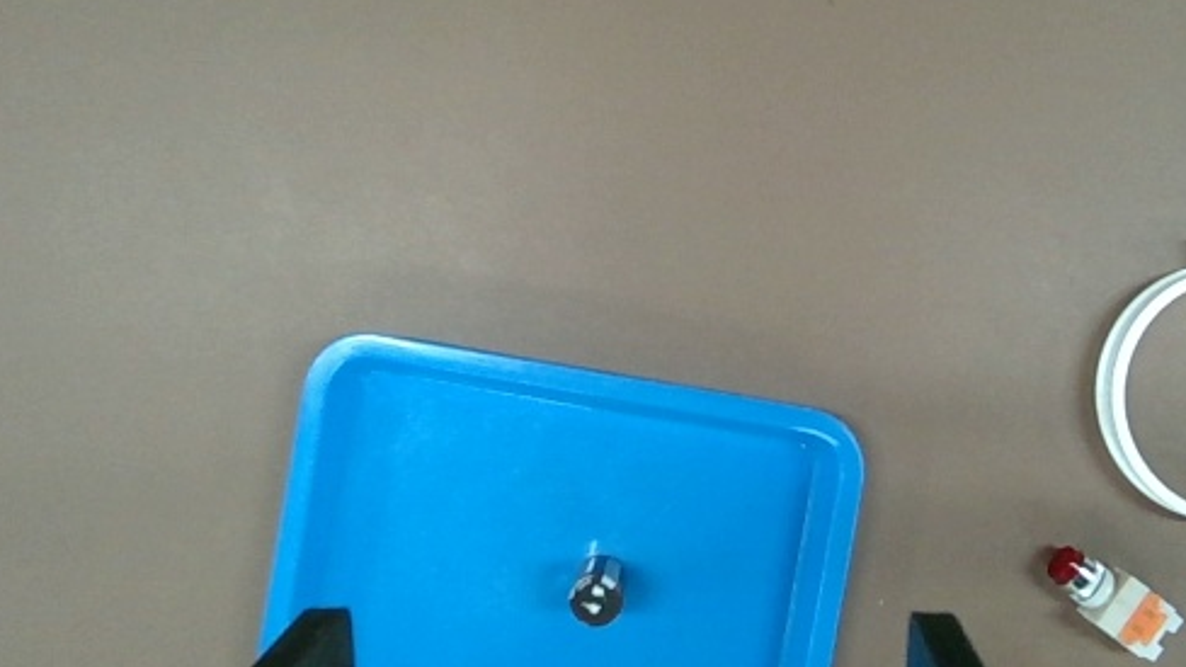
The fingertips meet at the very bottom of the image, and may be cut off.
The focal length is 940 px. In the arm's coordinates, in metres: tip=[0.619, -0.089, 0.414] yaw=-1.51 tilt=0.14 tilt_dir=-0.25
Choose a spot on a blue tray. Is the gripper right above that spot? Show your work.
Blue tray: at (464, 481)
Going straight down, the gripper lands at: (646, 439)
Error right in the image ≈ -0.112 m
Error up in the image ≈ -0.023 m
Image right, in the arm's axes = (cos(yaw), sin(yaw)) = (cos(-1.51), sin(-1.51)) = (0.061, -0.998)
Image up, in the arm's axes = (-sin(yaw), cos(yaw)) = (0.998, 0.061)
Move = error right × image right + error up × image up = -0.112 × (0.061, -0.998) + (-0.023) × (0.998, 0.061) = (-0.030, 0.110) m
Goal = tip + move = (0.619, -0.089) + (-0.030, 0.110) = (0.589, 0.021) m
Length of the move = √((-0.030)² + 0.110²) = 0.114 m
Lined up (within 0.02 m)? 0.114 ≥ 0.02, so no
